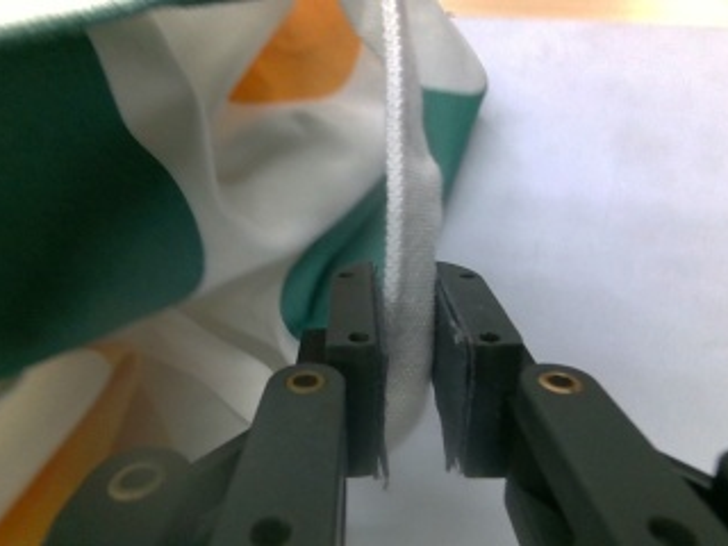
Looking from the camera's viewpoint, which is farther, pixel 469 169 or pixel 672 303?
pixel 469 169

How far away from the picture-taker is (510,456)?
77 mm

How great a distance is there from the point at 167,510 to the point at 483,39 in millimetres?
297

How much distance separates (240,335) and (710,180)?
0.193 metres

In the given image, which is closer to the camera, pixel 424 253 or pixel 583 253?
pixel 424 253

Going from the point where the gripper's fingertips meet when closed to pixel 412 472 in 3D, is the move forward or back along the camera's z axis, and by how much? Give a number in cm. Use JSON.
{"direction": "forward", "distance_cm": 4.5}

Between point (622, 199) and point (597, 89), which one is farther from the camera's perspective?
point (597, 89)

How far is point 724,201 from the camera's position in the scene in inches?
7.47

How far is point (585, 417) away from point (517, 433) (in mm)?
14

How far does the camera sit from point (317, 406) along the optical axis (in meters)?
0.066

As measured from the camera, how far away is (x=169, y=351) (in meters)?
0.181

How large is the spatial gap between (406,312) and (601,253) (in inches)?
4.88

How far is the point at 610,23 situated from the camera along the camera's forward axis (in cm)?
26.8

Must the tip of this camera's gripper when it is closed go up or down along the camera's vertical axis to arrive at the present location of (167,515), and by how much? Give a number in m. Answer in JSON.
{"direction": "down", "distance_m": 0.019}

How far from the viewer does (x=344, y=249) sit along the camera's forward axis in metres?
0.184

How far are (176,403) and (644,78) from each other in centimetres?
25.3

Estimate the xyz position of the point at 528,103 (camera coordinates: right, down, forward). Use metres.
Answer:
(0.081, -0.084, 0.244)

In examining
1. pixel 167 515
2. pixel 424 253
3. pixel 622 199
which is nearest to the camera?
pixel 167 515

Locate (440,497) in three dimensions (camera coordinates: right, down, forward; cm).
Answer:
(2.3, 6.9, 15.2)

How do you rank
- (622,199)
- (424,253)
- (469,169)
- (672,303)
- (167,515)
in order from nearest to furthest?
(167,515), (424,253), (672,303), (622,199), (469,169)

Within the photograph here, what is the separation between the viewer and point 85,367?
165 millimetres

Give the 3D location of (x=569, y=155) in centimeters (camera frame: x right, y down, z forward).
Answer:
(9.1, -5.2, 21.9)

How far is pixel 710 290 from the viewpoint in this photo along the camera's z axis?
0.171m

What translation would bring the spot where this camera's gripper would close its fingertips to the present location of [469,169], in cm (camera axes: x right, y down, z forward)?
(4.1, -5.4, 11.5)

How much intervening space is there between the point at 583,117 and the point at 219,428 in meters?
0.207

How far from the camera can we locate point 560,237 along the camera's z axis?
7.70 inches

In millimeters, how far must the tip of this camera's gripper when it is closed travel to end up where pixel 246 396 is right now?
84
